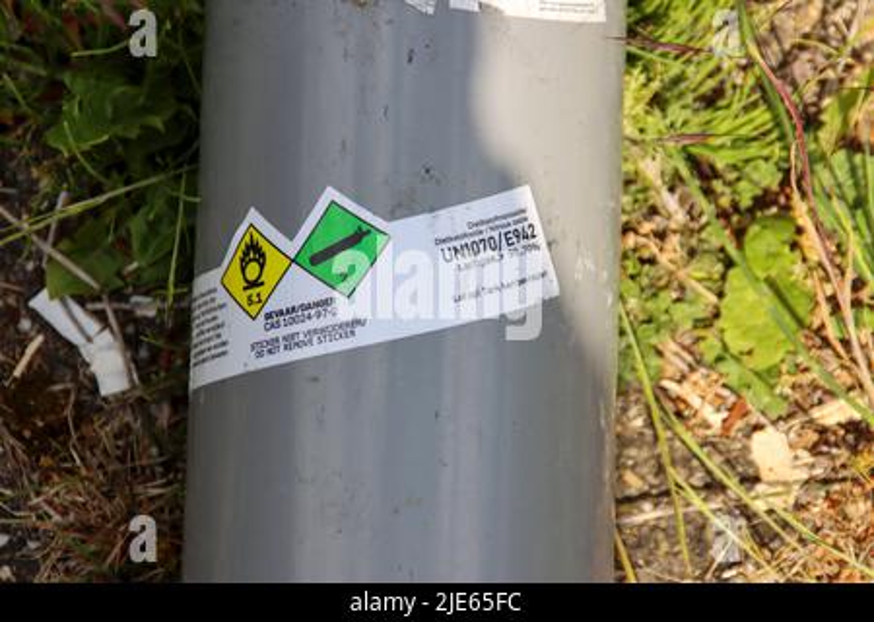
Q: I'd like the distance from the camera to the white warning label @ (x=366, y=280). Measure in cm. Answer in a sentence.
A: The white warning label @ (x=366, y=280) sits about 53.3 cm away.
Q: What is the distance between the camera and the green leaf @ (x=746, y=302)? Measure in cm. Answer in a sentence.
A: The green leaf @ (x=746, y=302) sits about 66.6 cm away.
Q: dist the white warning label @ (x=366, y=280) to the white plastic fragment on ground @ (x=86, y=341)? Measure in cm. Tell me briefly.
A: 16.8 cm or so.
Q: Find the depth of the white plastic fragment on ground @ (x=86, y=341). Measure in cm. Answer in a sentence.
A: It's 66.2 cm away.
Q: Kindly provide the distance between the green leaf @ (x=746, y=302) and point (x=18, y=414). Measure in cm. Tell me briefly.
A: 26.6 cm
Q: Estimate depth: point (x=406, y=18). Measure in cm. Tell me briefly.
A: Depth: 53.4 cm.
